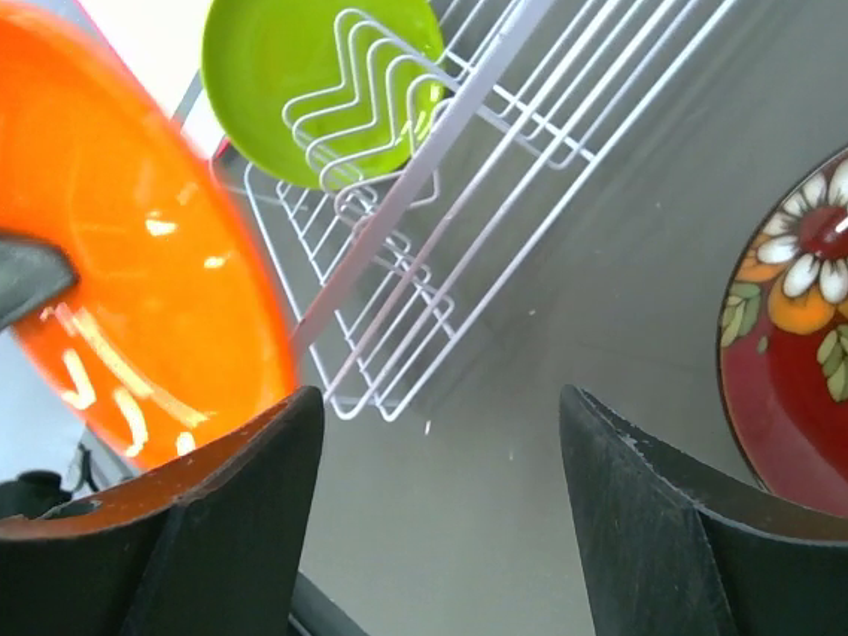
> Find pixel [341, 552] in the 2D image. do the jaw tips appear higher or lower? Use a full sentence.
The jaw tips are higher in the 2D image.
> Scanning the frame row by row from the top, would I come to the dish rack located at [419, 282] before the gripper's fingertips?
Yes.
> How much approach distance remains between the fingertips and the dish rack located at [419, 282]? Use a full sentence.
The forward offset of the dish rack from the gripper's fingertips along the gripper's pointing direction is 0.165 m.
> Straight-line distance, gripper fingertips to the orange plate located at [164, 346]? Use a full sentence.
Measured at the fingertips, my distance to the orange plate is 0.097 m.
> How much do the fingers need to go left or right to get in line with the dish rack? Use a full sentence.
Laterally, the dish rack lies away from the gripper tips by 0.017 m left.
